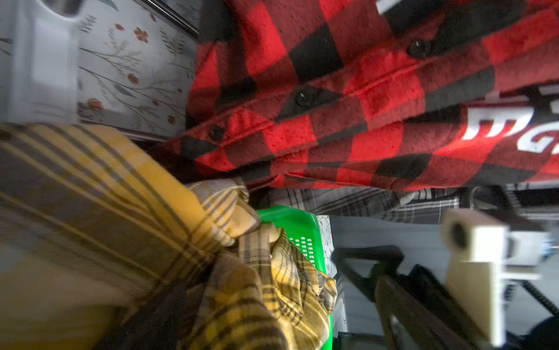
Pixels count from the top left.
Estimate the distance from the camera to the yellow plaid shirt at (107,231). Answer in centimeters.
Maybe 9.6 centimeters.
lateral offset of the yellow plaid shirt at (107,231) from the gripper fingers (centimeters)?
It's 8.5 centimeters left.
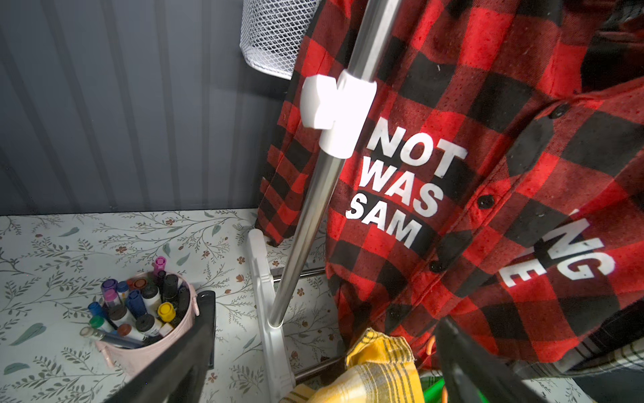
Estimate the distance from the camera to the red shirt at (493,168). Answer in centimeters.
Maybe 20.7 centimeters.
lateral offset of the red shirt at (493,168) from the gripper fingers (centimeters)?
It's 15.8 centimeters right.
